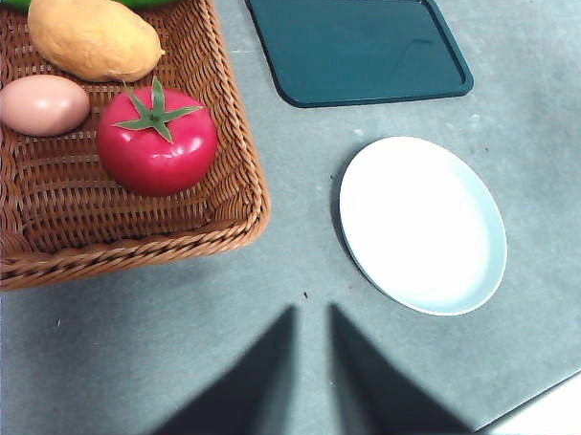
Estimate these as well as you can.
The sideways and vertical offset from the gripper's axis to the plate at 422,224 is 0.110 meters to the right and 0.096 meters down.
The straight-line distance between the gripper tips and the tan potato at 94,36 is 0.301 meters.
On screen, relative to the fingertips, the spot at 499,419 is lower.
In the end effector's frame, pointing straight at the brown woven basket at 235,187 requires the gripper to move down.
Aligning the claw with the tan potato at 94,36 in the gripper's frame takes 0.162 meters to the left and 0.079 meters up.
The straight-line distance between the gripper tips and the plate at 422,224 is 0.338 meters.
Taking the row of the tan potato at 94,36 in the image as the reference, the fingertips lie below it.
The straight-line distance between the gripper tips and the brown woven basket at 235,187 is 0.227 meters.
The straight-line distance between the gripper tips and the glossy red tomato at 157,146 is 0.211 meters.
